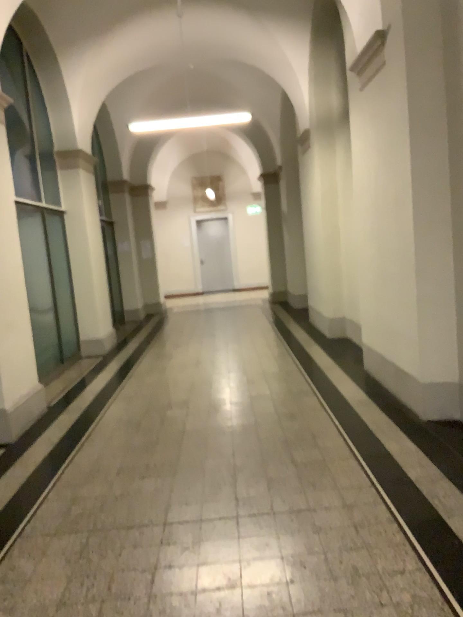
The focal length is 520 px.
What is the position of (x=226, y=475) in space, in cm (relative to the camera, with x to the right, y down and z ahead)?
(-2, 112, 335)

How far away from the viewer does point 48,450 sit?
4.07 metres

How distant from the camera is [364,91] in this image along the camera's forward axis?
473 cm

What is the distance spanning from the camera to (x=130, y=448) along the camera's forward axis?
396cm

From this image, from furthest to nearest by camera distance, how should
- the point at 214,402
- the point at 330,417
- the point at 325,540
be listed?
the point at 214,402
the point at 330,417
the point at 325,540

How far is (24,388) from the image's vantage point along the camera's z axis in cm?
473

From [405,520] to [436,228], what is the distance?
212 cm

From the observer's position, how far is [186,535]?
270 centimetres

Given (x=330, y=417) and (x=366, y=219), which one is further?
(x=366, y=219)

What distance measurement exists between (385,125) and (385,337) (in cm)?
184

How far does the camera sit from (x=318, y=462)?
3414 millimetres

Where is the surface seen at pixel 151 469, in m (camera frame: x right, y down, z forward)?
(-0.54, 1.15, 3.55)

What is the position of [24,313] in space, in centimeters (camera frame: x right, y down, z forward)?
(-192, 11, 484)

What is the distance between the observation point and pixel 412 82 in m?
3.74

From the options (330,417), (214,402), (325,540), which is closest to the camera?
(325,540)

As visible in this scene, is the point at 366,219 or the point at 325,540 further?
the point at 366,219

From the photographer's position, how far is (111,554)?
8.52 feet

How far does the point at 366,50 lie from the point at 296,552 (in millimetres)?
4009

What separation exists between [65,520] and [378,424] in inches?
92.1

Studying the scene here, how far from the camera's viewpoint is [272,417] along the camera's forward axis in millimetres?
4379

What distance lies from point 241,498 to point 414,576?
1.08m

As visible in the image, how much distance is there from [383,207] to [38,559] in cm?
362
